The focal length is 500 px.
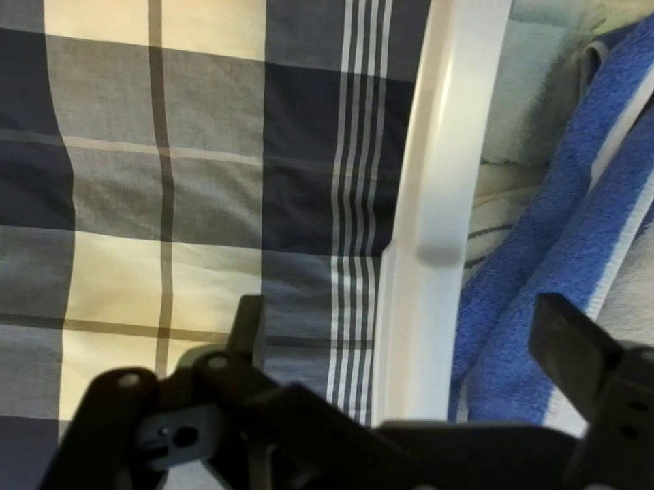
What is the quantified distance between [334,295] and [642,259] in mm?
224

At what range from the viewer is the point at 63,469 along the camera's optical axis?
81 mm

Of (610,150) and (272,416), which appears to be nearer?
(272,416)

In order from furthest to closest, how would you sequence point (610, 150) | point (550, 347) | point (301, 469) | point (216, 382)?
point (610, 150) → point (550, 347) → point (216, 382) → point (301, 469)

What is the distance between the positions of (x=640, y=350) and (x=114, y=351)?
0.385m

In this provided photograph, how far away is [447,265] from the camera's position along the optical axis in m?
0.189

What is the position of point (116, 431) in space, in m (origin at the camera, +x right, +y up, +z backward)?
(-0.038, -0.034, -0.090)

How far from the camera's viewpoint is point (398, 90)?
0.401m

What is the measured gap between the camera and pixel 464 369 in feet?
1.114

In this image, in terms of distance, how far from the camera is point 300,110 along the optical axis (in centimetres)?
39.2

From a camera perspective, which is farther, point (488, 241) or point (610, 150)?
point (488, 241)

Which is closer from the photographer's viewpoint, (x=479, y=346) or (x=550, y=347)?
(x=550, y=347)

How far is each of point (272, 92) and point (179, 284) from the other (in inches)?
6.81

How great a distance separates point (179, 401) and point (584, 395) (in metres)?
0.103

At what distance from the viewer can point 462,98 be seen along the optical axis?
0.586 ft

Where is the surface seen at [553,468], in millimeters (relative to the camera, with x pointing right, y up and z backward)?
(38, -38, -87)

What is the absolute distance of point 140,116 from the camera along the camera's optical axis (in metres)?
0.377

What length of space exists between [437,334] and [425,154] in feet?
0.226

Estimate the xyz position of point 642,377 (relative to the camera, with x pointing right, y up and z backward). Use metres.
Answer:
(0.068, -0.029, -0.110)

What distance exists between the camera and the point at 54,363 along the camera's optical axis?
0.402m

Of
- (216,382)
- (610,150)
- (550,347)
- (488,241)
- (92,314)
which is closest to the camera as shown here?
(216,382)

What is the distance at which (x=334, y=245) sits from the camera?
0.424 metres

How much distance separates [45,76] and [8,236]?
130 mm
